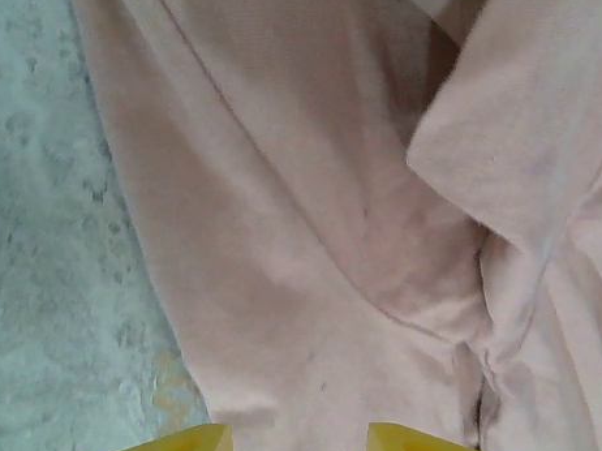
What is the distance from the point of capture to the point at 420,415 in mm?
199

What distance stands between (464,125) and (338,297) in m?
0.06

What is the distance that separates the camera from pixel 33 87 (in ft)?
0.32

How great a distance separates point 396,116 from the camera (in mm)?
156

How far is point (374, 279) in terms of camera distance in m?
0.17

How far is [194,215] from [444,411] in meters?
0.14

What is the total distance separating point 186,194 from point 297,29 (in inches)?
1.95

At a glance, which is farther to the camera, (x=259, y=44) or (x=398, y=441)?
(x=259, y=44)

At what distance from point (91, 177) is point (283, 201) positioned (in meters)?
0.05

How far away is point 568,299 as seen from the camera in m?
0.23

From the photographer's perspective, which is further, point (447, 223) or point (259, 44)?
point (447, 223)

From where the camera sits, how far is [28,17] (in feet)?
0.31

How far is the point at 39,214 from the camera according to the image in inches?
4.12

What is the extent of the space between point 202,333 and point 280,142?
0.174 feet

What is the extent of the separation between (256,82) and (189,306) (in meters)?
0.06

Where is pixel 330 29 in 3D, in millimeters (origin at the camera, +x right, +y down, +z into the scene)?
(8, -51, 136)

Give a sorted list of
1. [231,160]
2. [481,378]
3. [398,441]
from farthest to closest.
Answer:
1. [481,378]
2. [231,160]
3. [398,441]

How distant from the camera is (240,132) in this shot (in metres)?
0.13

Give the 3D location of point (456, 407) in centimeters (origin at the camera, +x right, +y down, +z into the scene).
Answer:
(6.6, 7.7, 21.2)

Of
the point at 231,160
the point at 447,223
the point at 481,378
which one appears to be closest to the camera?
the point at 231,160

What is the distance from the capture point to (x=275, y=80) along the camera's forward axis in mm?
130

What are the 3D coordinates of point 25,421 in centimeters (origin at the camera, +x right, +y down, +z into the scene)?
(-6.4, 4.5, 11.3)

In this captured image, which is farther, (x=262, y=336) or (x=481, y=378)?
(x=481, y=378)
